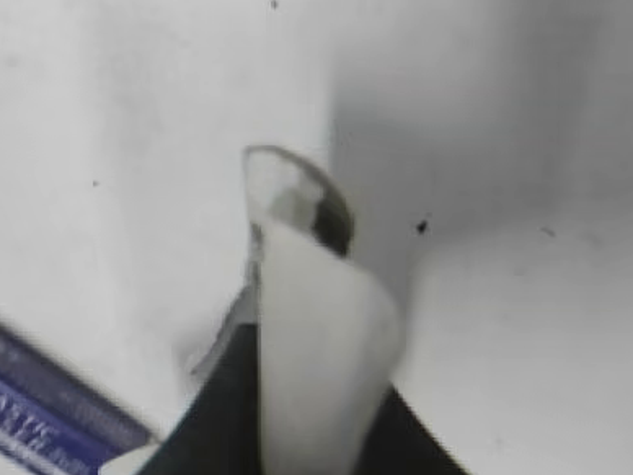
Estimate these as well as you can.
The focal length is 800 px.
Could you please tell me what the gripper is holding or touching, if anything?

Possibly a pale, curved, partly see-through item; it's unclear.

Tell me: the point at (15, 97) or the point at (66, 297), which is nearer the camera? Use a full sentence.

Between the point at (15, 97) and the point at (66, 297), the lens is nearest to the point at (15, 97).

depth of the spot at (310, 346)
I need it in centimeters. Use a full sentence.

The spot at (310, 346) lies at roughly 10.2 centimetres from the camera.

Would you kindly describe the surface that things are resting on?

It is a plain white or pale grey surface with a few small dark specks and some shadows.

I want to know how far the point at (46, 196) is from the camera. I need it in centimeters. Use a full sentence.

The estimated depth of the point at (46, 196) from the camera is 14.1 centimetres.

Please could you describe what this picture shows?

A blurry close-up shows a white rounded gripper tip by a pale, curved, partly see-through item over a light, speckled surface, with part of a blue and dark object with white lettering at the lower left.

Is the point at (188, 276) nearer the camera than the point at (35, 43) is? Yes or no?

No.

